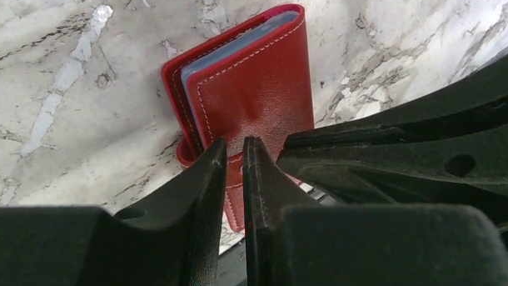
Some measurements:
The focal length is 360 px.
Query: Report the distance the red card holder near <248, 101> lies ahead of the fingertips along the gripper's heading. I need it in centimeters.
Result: 2.1 centimeters
